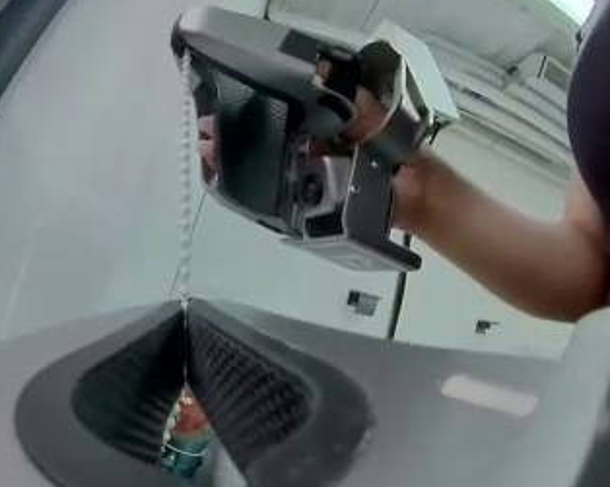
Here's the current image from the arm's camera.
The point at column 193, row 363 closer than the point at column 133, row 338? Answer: no
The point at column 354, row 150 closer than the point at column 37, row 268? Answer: yes
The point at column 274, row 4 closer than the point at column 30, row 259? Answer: no
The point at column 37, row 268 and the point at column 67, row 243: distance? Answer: roughly 4.1cm
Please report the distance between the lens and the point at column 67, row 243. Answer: roughly 21.7cm
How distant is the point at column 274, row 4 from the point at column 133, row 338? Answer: roughly 207.2cm
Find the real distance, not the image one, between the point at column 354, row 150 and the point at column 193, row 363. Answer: roughly 12.7cm
